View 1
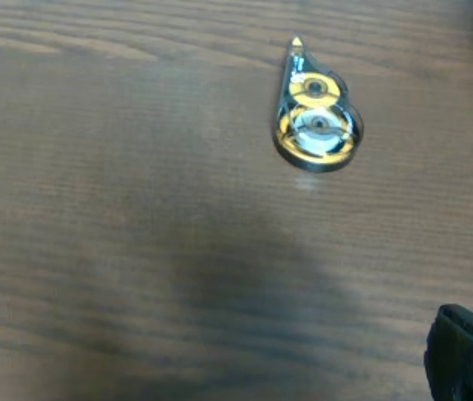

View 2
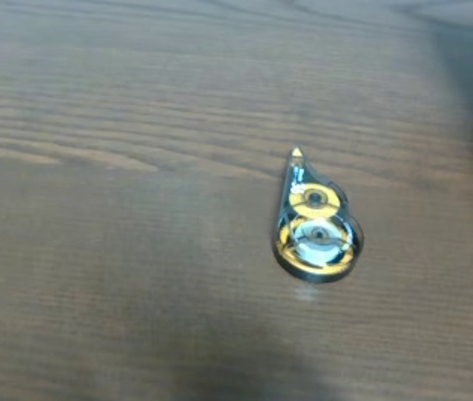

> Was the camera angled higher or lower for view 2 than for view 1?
Higher.
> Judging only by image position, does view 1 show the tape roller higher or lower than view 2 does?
Higher.
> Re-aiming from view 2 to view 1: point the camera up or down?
Down.
